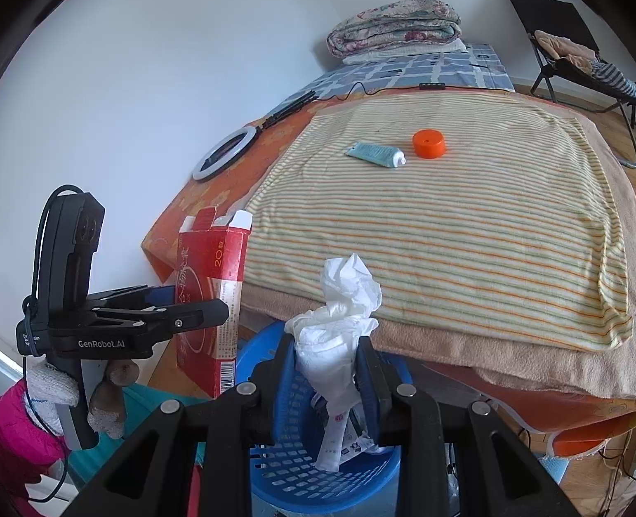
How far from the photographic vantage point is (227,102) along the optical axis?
86.6cm

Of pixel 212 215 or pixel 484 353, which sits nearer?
pixel 484 353

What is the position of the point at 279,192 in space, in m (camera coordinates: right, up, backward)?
(-0.062, 0.108, -0.399)

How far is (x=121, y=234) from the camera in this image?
0.66 meters

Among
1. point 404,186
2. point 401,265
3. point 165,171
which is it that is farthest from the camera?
point 165,171

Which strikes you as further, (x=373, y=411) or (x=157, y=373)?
(x=157, y=373)

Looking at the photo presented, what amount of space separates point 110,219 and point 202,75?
0.65 m

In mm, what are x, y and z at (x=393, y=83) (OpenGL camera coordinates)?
(247, 590, -674)

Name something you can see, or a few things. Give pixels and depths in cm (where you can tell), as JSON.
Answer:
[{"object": "folded quilt", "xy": [394, 20]}, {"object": "crumpled white tissue", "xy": [341, 318], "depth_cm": 13.2}, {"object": "orange cap", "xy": [428, 143], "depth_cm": 29.4}, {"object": "teal tube", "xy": [375, 154], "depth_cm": 34.6}, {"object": "striped towel", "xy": [464, 235], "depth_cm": 22.0}]

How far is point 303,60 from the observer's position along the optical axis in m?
1.11

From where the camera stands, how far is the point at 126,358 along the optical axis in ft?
0.34

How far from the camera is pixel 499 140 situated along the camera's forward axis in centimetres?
27.4

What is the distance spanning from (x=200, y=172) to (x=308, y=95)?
431 millimetres

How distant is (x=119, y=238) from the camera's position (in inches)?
25.89

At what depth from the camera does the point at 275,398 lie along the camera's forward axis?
7.0 cm

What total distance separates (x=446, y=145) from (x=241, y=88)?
977 mm

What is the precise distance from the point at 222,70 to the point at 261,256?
3.187 feet

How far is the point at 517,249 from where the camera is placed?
0.19 meters
